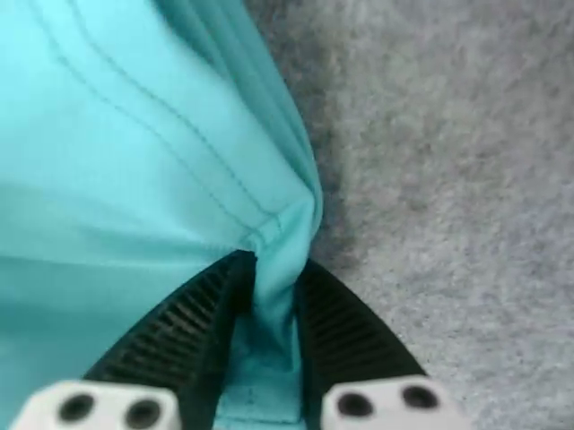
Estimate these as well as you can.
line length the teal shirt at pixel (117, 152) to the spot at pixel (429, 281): 9.6 centimeters
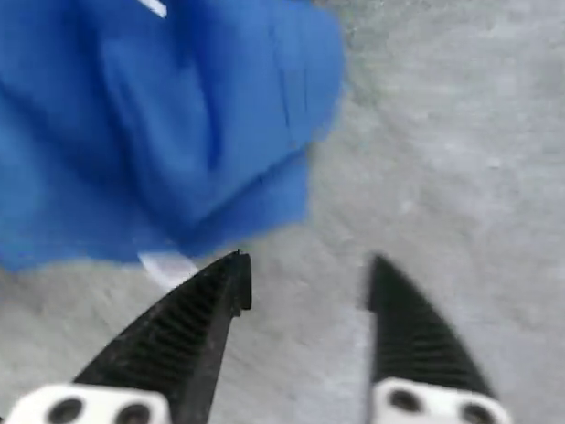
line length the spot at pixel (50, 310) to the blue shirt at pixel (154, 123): 11.2 centimeters
